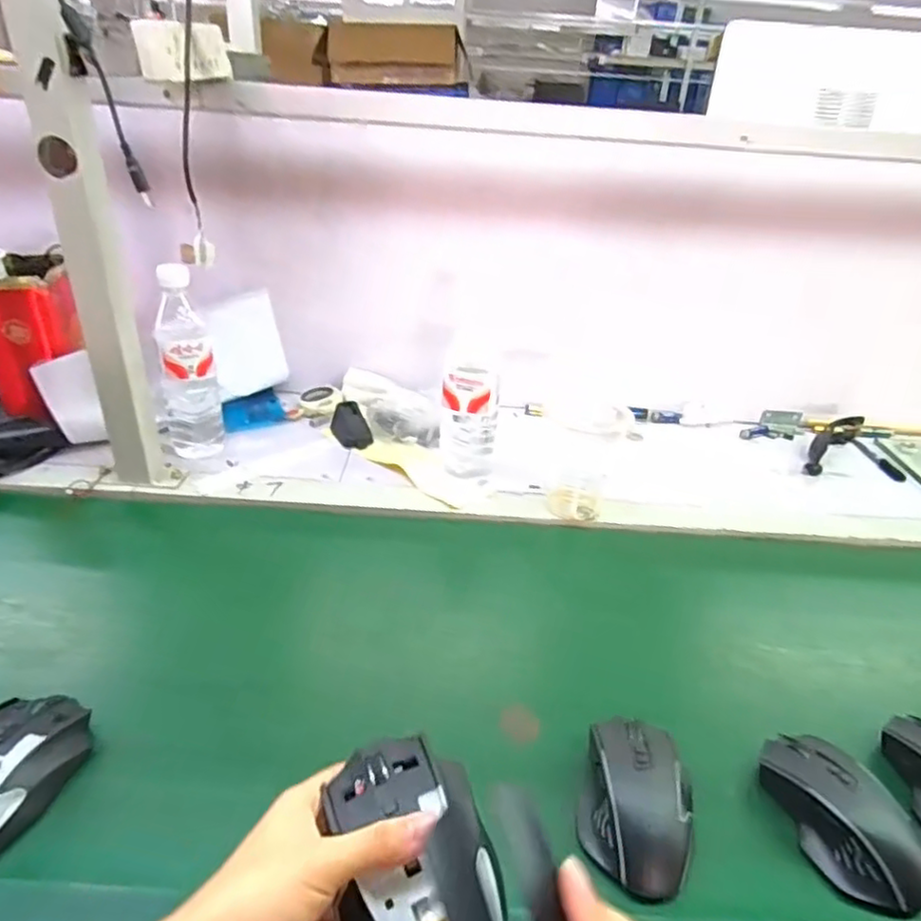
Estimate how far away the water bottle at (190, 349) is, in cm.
76.7
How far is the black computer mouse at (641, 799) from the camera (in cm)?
44.2
